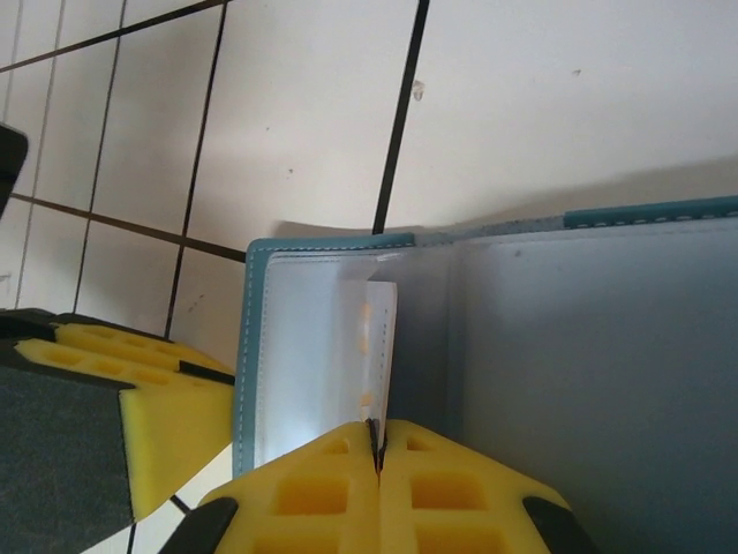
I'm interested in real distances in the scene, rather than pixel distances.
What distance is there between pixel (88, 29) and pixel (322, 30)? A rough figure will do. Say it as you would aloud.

two hundred ten millimetres

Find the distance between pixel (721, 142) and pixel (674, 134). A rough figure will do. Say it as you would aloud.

eight millimetres

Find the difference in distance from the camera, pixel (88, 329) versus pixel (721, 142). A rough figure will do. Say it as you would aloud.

seventy-one millimetres

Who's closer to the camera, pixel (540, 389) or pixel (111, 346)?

pixel (540, 389)

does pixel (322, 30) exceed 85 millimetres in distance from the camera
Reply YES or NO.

YES

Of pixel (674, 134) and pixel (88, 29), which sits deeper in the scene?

pixel (88, 29)

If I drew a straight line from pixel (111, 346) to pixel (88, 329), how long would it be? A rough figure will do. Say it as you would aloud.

thirteen millimetres

